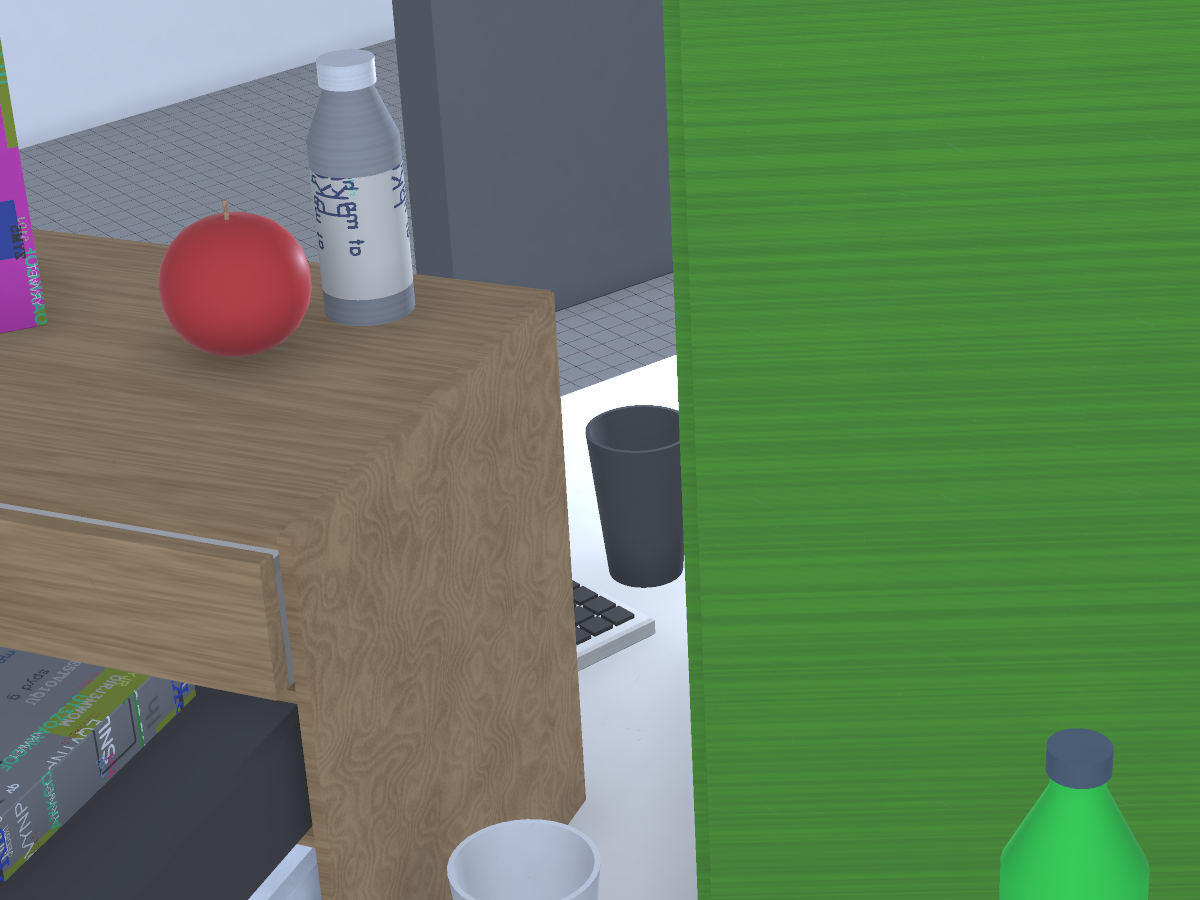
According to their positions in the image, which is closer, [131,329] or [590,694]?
[131,329]

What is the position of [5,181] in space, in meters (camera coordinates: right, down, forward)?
(-0.311, -0.140, 1.262)

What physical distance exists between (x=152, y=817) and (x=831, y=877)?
0.356 metres

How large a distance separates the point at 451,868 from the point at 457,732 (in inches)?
3.21

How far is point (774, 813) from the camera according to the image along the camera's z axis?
4.101 feet

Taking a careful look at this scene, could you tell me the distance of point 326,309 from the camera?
1.291 m

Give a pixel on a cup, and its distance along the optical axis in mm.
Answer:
(639, 492), 1638 mm

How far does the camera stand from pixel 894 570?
3.883 feet

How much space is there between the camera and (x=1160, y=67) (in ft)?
3.498

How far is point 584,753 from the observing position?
1499 millimetres

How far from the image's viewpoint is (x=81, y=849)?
1.140 m

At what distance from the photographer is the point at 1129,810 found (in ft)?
4.078

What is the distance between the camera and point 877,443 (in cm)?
115.3

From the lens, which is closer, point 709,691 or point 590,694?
point 709,691

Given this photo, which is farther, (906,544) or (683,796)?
(683,796)

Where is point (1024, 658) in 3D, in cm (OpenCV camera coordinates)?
(21.2, 10.4, 120.4)

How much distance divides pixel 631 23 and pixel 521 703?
2.461m

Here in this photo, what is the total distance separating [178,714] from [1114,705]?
47.7cm
